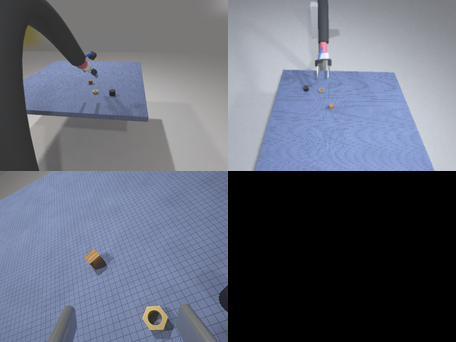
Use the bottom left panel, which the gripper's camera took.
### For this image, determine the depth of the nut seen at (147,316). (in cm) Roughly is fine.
21

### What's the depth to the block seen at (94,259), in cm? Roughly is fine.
28

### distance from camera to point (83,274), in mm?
306

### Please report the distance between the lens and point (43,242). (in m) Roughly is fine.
0.41

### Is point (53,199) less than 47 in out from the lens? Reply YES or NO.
YES

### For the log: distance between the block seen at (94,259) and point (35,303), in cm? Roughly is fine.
17

